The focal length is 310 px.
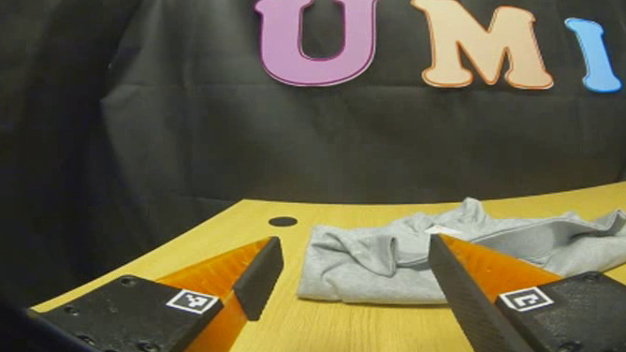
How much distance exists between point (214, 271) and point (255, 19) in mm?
631

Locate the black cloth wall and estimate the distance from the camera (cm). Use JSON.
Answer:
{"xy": [367, 140], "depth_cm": 59.4}

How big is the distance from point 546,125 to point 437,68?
0.316 meters

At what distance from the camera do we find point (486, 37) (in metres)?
0.500

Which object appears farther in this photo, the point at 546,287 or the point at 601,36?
the point at 601,36

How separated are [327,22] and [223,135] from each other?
1.155 feet

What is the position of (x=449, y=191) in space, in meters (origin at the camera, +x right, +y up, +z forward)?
(0.290, -0.046, 0.595)

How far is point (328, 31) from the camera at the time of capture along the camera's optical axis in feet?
1.804

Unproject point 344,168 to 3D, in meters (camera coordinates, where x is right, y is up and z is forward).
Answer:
(0.065, 0.016, 0.614)

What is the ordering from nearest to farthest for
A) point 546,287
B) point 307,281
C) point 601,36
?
point 546,287 < point 307,281 < point 601,36

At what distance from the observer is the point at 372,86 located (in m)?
0.557

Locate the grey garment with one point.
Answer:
(535,248)

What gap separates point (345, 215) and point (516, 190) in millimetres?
406

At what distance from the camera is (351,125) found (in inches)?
23.20

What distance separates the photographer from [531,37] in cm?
48.8

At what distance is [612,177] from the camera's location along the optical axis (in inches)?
19.19

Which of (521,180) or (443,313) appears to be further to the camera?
(521,180)

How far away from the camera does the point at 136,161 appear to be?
2.041ft

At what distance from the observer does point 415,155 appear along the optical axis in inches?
23.07
